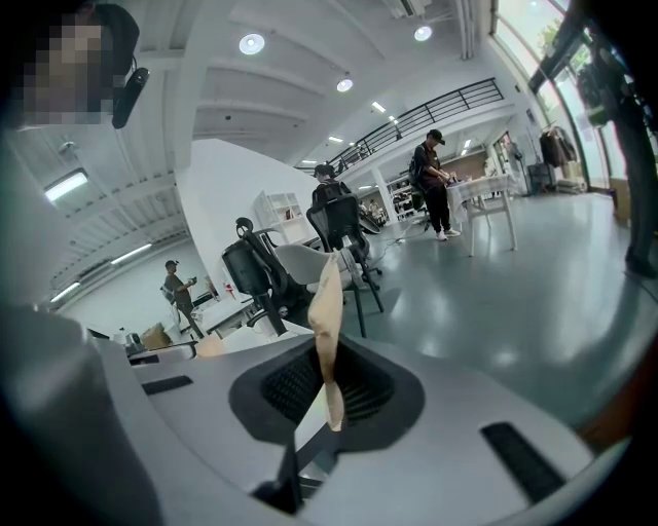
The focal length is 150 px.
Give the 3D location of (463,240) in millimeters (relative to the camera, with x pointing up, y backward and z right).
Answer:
(252, -1671, 1759)

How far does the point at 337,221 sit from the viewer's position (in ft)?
4.708

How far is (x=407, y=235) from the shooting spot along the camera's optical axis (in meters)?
3.024

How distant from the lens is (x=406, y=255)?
81.51 inches

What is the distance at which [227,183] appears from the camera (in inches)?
95.43

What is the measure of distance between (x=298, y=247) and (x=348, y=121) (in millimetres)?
6970

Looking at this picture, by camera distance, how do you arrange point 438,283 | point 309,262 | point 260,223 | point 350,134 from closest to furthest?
point 309,262
point 438,283
point 260,223
point 350,134

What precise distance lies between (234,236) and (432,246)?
3166 mm

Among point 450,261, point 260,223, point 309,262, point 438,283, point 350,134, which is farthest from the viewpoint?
point 350,134

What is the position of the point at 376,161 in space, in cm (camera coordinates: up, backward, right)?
(334.9, -464.2, 158.5)

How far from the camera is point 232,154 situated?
8.328 feet

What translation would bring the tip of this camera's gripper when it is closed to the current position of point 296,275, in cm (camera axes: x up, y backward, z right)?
(-4.3, -80.5, -19.5)

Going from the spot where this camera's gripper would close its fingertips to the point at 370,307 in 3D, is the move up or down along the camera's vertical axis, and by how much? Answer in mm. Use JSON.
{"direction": "down", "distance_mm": 363}

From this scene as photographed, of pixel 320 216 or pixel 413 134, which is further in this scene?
pixel 413 134

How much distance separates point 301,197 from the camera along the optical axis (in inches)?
141.77

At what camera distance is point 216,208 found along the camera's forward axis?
2241 millimetres

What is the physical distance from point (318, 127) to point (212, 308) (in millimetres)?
7203

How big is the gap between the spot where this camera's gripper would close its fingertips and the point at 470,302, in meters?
1.195

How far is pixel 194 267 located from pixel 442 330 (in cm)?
534.3

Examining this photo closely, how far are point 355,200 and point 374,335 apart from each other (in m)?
1.145

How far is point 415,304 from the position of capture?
106.4 cm

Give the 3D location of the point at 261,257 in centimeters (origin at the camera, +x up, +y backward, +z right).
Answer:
(2.2, -126.4, -58.9)

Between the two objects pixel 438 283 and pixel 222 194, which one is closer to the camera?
pixel 438 283

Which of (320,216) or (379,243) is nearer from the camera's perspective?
(320,216)

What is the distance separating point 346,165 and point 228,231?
17.761ft

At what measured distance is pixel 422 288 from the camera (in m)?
1.221

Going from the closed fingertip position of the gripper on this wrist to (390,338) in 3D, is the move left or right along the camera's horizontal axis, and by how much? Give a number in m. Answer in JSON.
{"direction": "right", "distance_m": 0.383}
